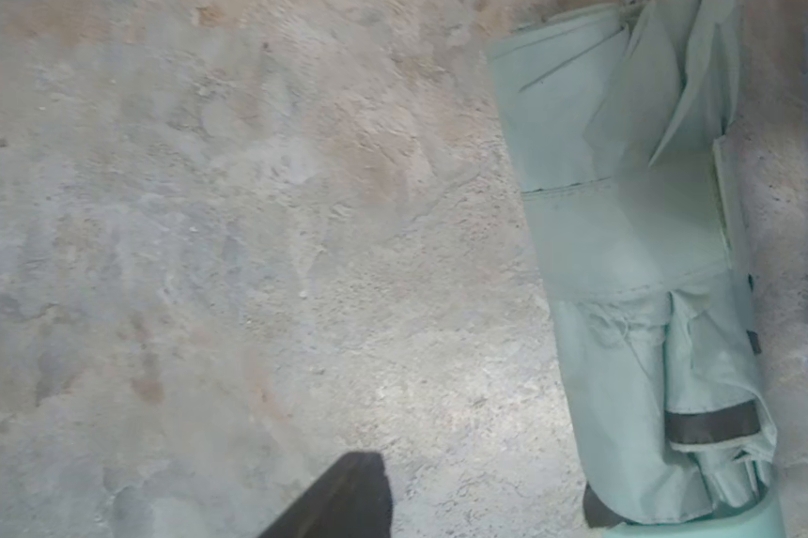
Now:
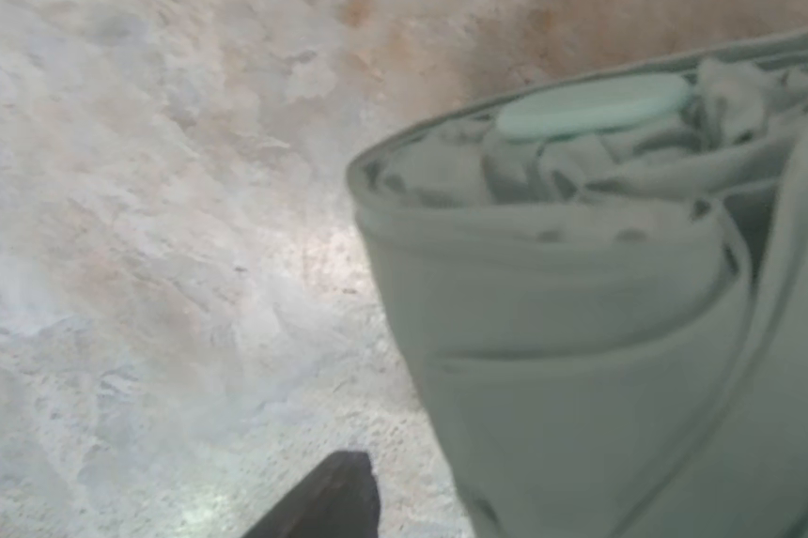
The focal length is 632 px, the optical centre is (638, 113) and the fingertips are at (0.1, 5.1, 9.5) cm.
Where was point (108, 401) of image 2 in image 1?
[333, 221]
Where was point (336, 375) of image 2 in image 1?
[456, 196]
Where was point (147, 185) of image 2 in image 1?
[374, 94]
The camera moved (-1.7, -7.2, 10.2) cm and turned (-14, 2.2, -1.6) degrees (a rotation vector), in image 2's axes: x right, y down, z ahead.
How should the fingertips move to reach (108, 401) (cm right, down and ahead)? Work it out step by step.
In image 1: (333, 221)
Lens distortion: small
With the camera's turn undone = (333, 221) rotated by (14, -2.2, 1.6) degrees = (305, 57)
Shift in y = 57 - 401 = -344 px
Pixels from centre = 57 - 113 = -56 px
Depth = (focal length × move down - pixels from centre × move ahead) / shift = (632 × (-7.2) - (-56) × 10.2) / (-344) = (-4550.4 - (-571.2)) / (-344) = -3979.2 / (-344) = 11.6 cm
Right of the camera ≈ -9.7 cm
Down from the camera ≈ 4.9 cm
Offset = (right, down, depth) - fingertips = (-9.7, 4.9, 11.6) - (0.1, 5.1, 9.5) = (-9.8, -0.2, 2.1) cm
Between the fingers? no
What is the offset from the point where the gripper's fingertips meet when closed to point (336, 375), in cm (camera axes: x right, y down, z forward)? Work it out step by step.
In image 1: (456, 196)
Lens distortion: small
With the camera's turn undone = (456, 196) rotated by (14, -2.2, 1.6) degrees = (429, 35)
Shift in y = 35 - 375 = -340 px
Pixels from centre = 35 - 113 = -78 px
Depth = (focal length × move down - pixels from centre × move ahead) / shift = (632 × (-7.2) - (-78) × 10.2) / (-340) = (-4550.4 - (-795.6)) / (-340) = -3754.8 / (-340) = 11.0 cm
Right of the camera ≈ -5.2 cm
Down from the camera ≈ 4.2 cm
Offset = (right, down, depth) - fingertips = (-5.2, 4.2, 11.0) - (0.1, 5.1, 9.5) = (-5.3, -0.9, 1.5) cm
Between the fingers? no
